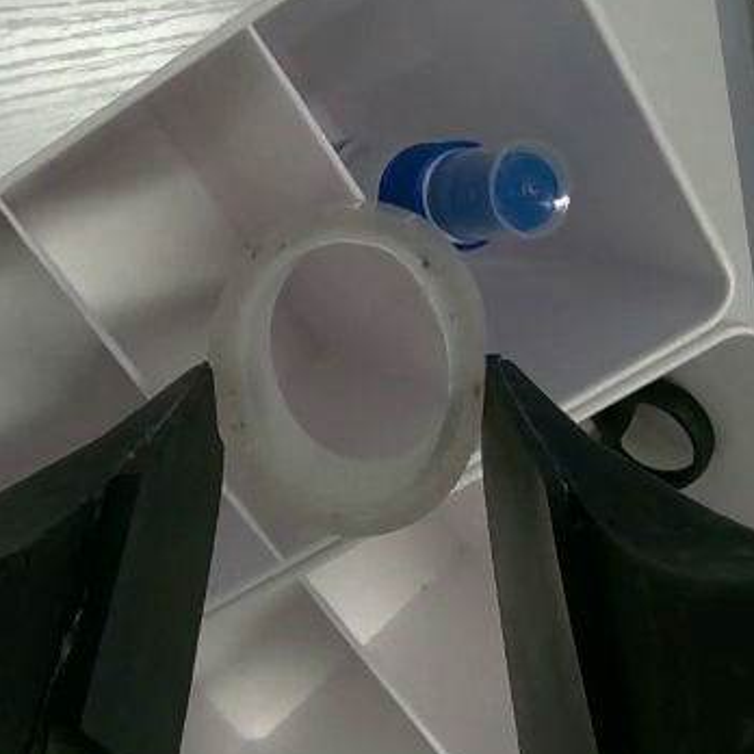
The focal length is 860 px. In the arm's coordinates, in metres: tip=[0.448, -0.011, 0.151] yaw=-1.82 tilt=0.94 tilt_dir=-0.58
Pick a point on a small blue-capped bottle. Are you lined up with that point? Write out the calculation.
Small blue-capped bottle: at (482, 193)
Spot straight below the gripper: (205, 335)
Offset right in the picture: about 0.020 m
Offset up in the picture: about 0.033 m
Picture right, in the arm's axes = (cos(yaw), sin(yaw)) = (cos(-1.82), sin(-1.82)) = (-0.247, -0.969)
Picture up, in the arm's axes = (-sin(yaw), cos(yaw)) = (0.969, -0.247)
Move = offset right * picture right + offset up * picture up = 0.020 * (-0.247, -0.969) + 0.033 * (0.969, -0.247) = (0.027, -0.028) m
Target = tip + move = (0.448, -0.011) + (0.027, -0.028) = (0.475, -0.039) m
Length of the move = sqrt(0.027^2 + (-0.028)^2) = 0.039 m
Lined up (within 0.02 m)? 0.039 >= 0.02, so no
